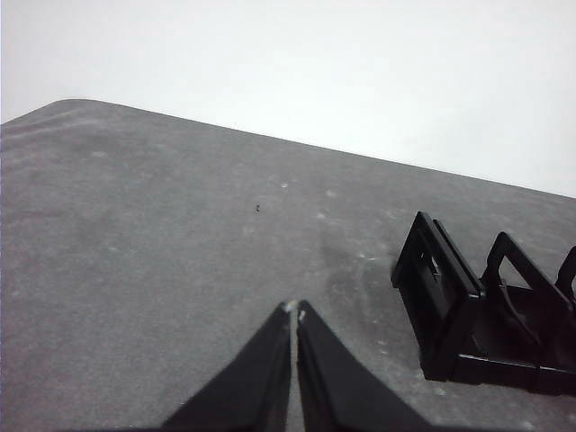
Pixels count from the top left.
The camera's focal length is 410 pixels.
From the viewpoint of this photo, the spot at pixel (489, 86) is 68 cm away.
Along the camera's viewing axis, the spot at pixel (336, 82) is 69 cm out.
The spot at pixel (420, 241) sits 35 cm from the camera.
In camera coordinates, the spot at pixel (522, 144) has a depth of 73 cm.
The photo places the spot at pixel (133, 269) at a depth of 34 cm.
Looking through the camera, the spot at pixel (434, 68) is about 67 cm away.
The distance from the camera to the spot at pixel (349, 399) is 7 cm.
